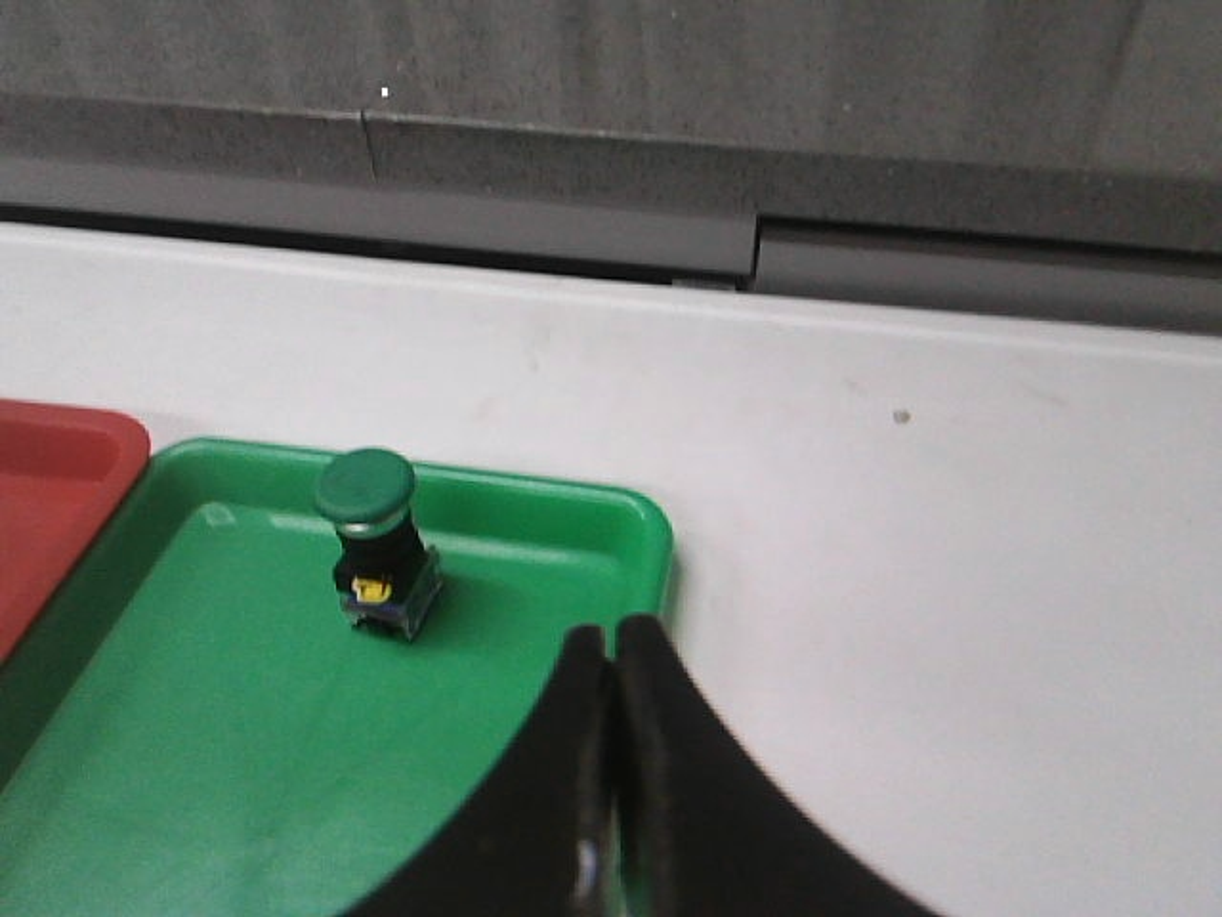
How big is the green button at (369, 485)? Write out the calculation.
Actual span ≈ 3.7 cm
Opposite edges: (315, 489), (414, 483)
Apparent span = √((414 − 315)² + (489 − 483)²) = 99 px
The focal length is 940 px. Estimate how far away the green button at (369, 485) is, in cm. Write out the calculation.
Distance from the camera = focal length × actual span / apparent span = 940 × 3.7 / 99 = 35.1 cm
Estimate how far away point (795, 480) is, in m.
0.46
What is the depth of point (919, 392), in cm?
50.0
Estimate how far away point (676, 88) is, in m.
0.54
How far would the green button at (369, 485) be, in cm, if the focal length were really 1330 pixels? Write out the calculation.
Distance from the camera = focal length × actual span / apparent span = 1330 × 3.7 / 99 = 49.7 cm
